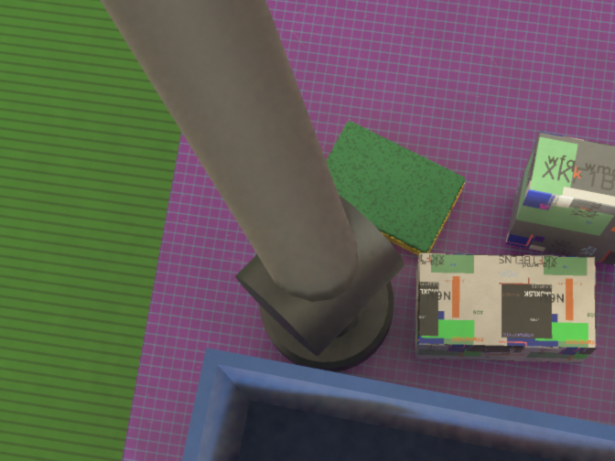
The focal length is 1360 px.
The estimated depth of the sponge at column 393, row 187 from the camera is 1.040 metres.
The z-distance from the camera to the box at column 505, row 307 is 0.964 metres.
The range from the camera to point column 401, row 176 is 1.042 metres.
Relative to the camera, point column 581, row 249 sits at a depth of 1.017 metres.
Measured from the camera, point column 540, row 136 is 0.899 metres away.
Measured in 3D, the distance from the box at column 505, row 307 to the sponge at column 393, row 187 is 0.138 metres.
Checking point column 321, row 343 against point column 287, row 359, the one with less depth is point column 321, row 343.
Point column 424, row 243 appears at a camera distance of 1.029 metres.
